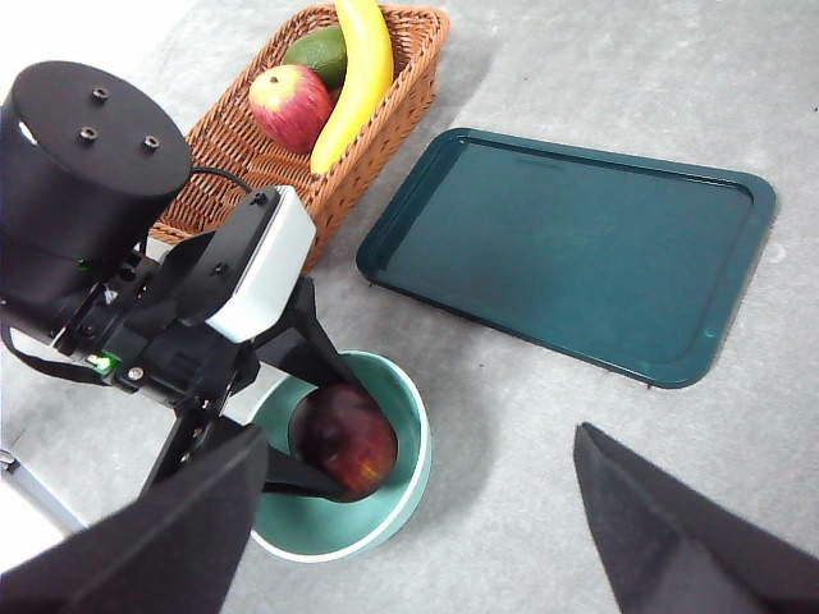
### Compute the displacement from the fingertips to the teal bowl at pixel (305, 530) in the end-effector frame.
A. left 6.3 centimeters, down 15.7 centimeters, forward 14.6 centimeters B. right 6.3 centimeters, down 15.7 centimeters, forward 14.6 centimeters C. left 6.3 centimeters, up 15.7 centimeters, forward 14.6 centimeters D. right 6.3 centimeters, up 15.7 centimeters, forward 14.6 centimeters
A. left 6.3 centimeters, down 15.7 centimeters, forward 14.6 centimeters

### So is the dark tray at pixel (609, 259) left of the fingers, or right of them?
A. right B. left
A. right

### Estimate how far from the lens the plum is.
A. 13.5 centimeters B. 29.2 centimeters C. 63.2 centimeters
B. 29.2 centimeters

### Determine the left-right offset of the plum from the fingertips.
A. right 4.1 centimeters B. left 4.1 centimeters
B. left 4.1 centimeters

### Looking down the gripper's axis, how far ahead of the tips is the dark tray?
A. 18.6 centimeters B. 27.0 centimeters
B. 27.0 centimeters

